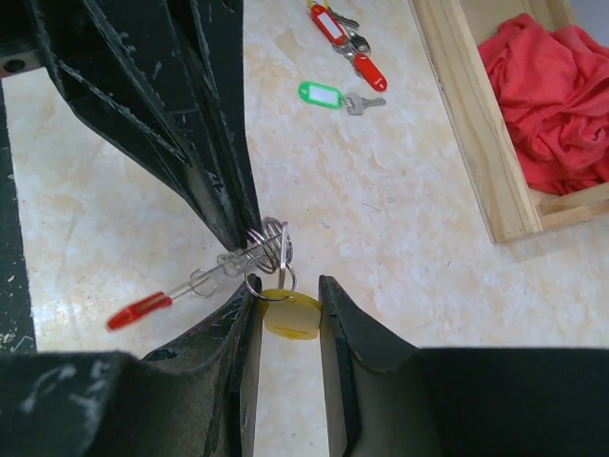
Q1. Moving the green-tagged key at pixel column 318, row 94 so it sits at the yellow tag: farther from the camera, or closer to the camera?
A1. Closer

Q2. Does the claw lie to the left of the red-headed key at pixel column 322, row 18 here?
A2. Yes

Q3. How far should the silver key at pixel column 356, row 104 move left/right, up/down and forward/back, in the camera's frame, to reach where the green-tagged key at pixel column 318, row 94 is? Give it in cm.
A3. 4.0cm left, 0.4cm up, 1.7cm back

